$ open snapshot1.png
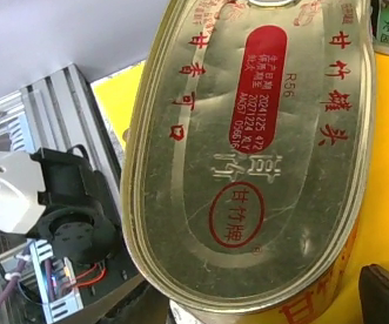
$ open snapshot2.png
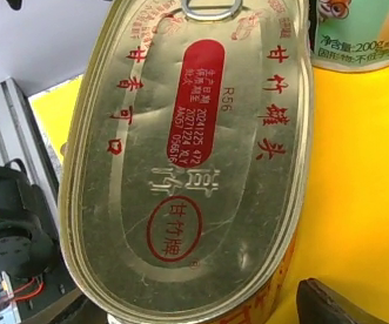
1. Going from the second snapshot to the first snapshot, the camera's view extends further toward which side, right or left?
Left
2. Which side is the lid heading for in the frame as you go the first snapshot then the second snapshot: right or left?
Left
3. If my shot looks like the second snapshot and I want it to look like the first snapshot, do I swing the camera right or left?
Left
